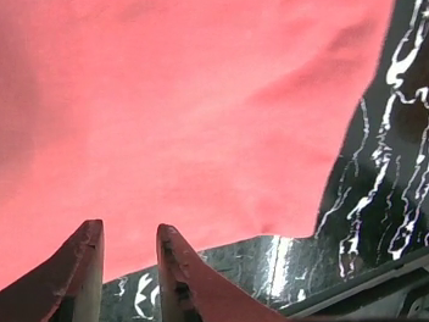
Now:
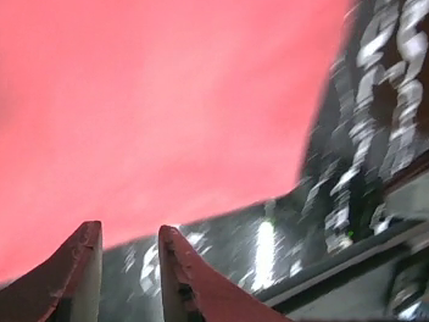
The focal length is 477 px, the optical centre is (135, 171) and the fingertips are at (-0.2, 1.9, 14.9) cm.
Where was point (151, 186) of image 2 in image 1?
[157, 213]
